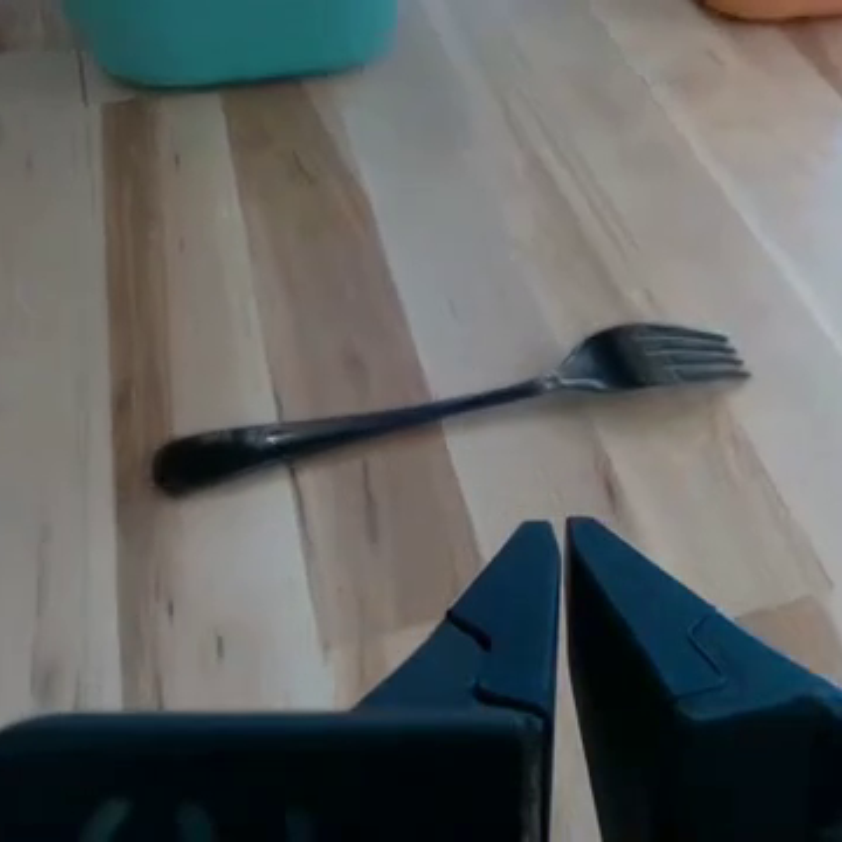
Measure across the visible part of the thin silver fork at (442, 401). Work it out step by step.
Real size ≈ 17.6 cm
Endpoints: (152, 462), (729, 341)
Size in the image = sqrt((729 - 152)^2 + (462 - 341)^2) = 590 px
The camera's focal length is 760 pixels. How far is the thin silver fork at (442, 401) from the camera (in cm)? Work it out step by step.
Depth = focal length * real size / size in the image = 760 * 17.6 / 590 = 22.7 cm
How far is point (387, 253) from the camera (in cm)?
25.5
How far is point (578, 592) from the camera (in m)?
0.085
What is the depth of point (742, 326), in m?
0.252
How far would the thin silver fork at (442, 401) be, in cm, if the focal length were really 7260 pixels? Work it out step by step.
Depth = focal length * real size / size in the image = 7260 * 17.6 / 590 = 216.6 cm
